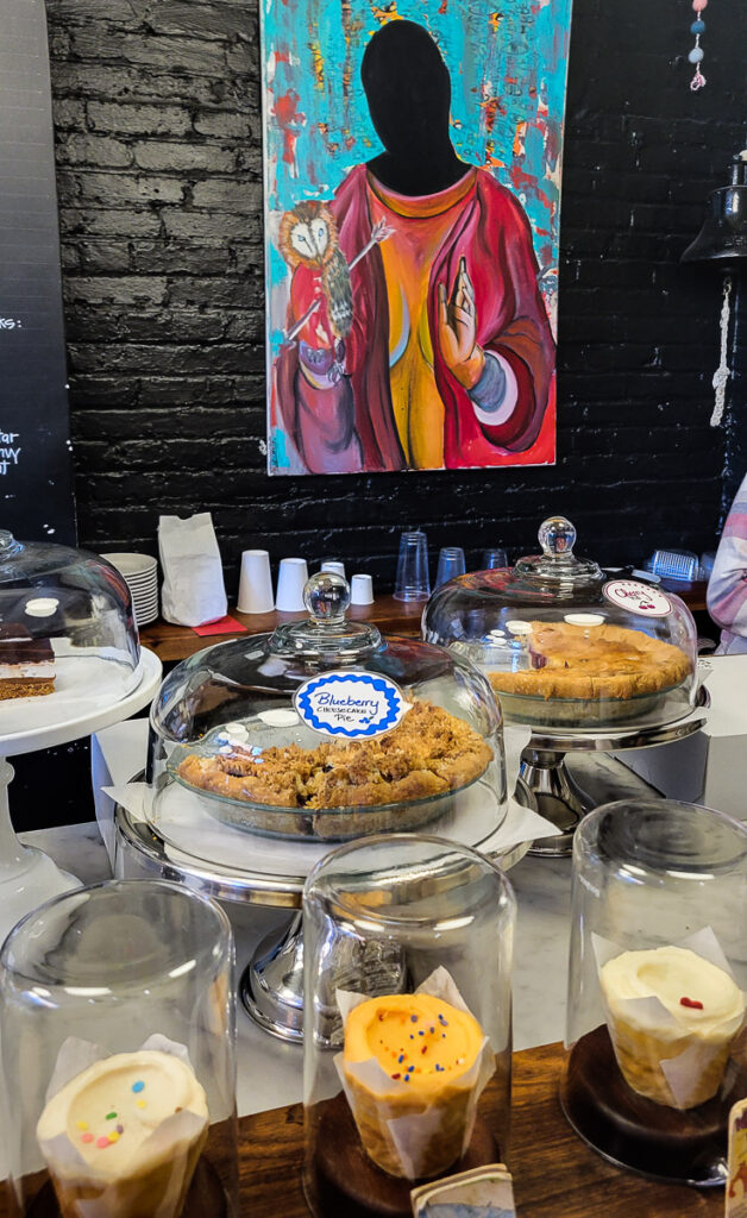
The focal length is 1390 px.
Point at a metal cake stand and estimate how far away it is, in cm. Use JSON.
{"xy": [250, 886], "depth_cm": 91.7}
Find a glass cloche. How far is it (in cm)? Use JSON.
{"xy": [328, 734], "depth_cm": 100.4}
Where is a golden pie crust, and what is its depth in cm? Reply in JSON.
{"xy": [351, 765], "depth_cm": 99.0}
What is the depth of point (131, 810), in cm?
102.6
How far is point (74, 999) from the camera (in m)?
0.733
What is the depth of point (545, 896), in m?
1.159
